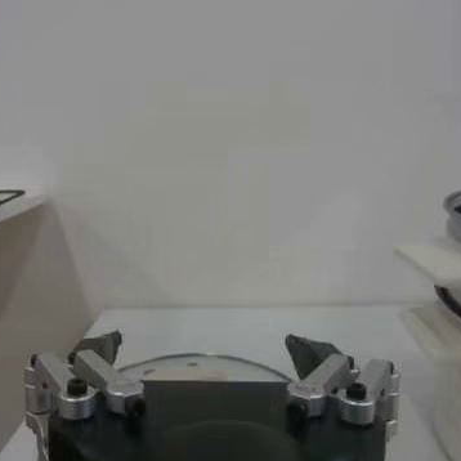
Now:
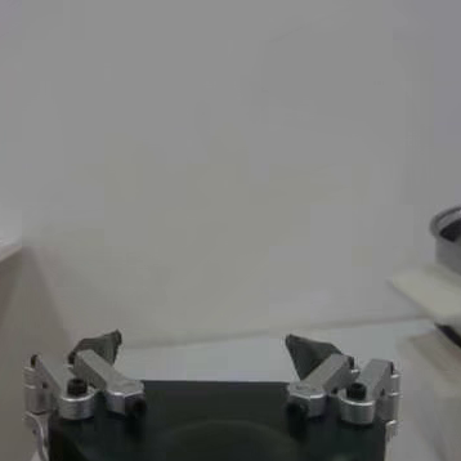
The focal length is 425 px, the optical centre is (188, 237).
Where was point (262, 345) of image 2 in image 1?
[269, 315]
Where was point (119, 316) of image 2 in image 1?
[133, 275]
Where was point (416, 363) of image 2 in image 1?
[415, 330]
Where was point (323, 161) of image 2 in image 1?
[348, 139]
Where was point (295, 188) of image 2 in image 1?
[317, 164]
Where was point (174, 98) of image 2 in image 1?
[205, 64]
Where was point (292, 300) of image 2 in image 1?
[304, 275]
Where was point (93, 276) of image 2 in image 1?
[112, 234]
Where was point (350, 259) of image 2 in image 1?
[365, 239]
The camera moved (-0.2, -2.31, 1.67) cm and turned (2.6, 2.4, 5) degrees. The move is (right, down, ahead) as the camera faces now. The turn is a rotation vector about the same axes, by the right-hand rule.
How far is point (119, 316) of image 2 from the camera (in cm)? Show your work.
Match in image 1: (133, 275)
Lens distortion: small
Corrected for the turn = (133, 275) rotated by (-2.6, -2.4, -5) degrees = (119, 300)
Parallax in y = 300 - 316 = -16 px
Pixels from centre = 300 - 237 = 63 px
Depth = (focal length · move down - pixels from centre · move ahead) / parallax = (425 · (-2.31) - 63 · 1.67) / (-16) = (-981.75 - 105.21) / (-16) = -1086.96 / (-16) = 67.9 cm
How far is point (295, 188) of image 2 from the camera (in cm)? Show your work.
Match in image 1: (317, 164)
Lens distortion: small
Corrected for the turn = (317, 164) rotated by (-2.6, -2.4, -5) degrees = (291, 174)
Parallax in y = 174 - 188 = -14 px
Pixels from centre = 174 - 237 = -63 px
Depth = (focal length · move down - pixels from centre · move ahead) / parallax = (425 · (-2.31) - (-63) · 1.67) / (-14) = (-981.75 - (-105.21)) / (-14) = -876.54 / (-14) = 62.6 cm
